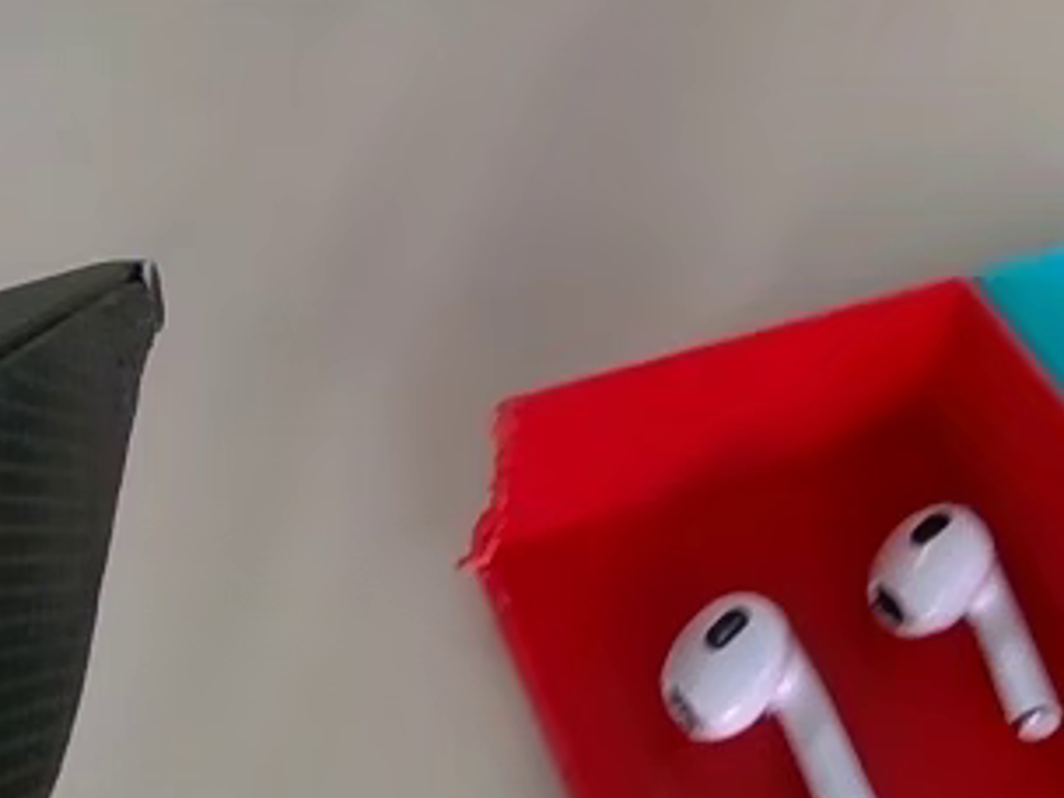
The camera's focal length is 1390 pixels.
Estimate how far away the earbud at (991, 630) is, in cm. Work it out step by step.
Physical span ≈ 3.1 cm
Endpoints: (894, 533), (1055, 694)
Span in the image = √((1055 − 894)² + (694 − 533)²) = 228 px
Depth = focal length × physical span / span in the image = 1390 × 3.1 / 228 = 18.9 cm
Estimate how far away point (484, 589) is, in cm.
20.9
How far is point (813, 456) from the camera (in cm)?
22.2
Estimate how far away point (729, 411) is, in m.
0.21
